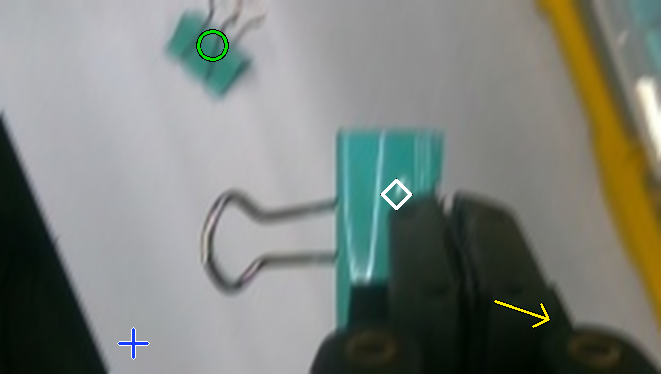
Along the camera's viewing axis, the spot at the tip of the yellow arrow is eight centimetres out.
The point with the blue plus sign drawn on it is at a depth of thirty-eight centimetres.
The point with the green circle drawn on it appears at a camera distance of thirty-seven centimetres.
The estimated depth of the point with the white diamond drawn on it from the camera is twelve centimetres.
